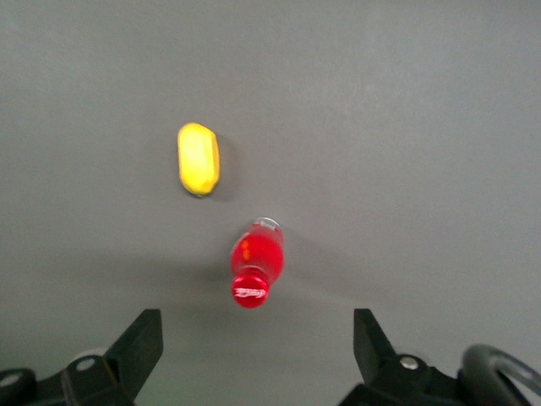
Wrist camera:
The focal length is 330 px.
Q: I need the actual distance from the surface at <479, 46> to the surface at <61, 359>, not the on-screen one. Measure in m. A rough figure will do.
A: 0.68
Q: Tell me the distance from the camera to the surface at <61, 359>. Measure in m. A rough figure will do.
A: 0.44
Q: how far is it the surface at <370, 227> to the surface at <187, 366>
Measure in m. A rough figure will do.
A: 0.32
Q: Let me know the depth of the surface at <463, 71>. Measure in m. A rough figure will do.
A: 0.39
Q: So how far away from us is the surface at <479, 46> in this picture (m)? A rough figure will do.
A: 0.39
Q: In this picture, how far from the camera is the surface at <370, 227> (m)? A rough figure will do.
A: 0.42
